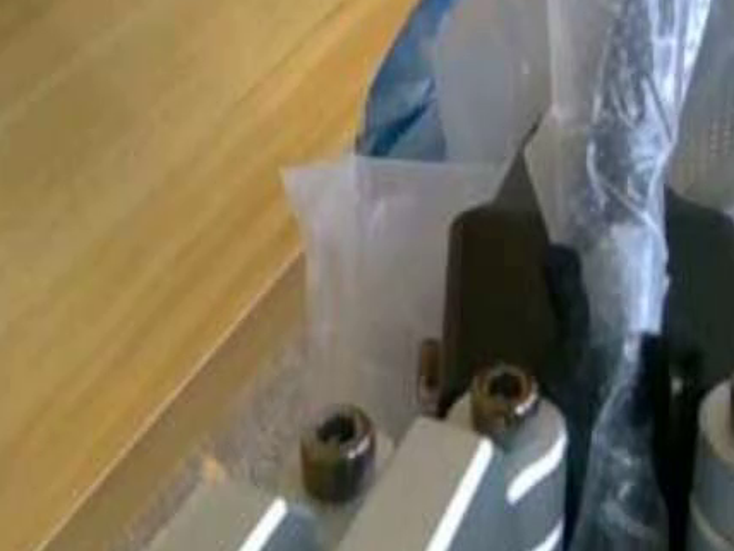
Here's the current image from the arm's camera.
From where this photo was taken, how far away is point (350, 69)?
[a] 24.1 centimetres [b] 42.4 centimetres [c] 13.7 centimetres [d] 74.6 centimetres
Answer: b
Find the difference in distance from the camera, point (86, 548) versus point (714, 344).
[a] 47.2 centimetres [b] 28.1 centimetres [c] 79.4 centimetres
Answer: b
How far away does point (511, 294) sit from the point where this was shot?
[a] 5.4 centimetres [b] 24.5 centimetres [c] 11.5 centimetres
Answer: c
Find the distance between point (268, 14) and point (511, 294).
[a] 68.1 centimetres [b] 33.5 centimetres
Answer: b
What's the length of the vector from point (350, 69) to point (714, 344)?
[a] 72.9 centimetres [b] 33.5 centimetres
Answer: b
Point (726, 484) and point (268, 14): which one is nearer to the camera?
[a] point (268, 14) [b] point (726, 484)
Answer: b
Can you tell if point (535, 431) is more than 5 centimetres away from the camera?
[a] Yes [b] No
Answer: a
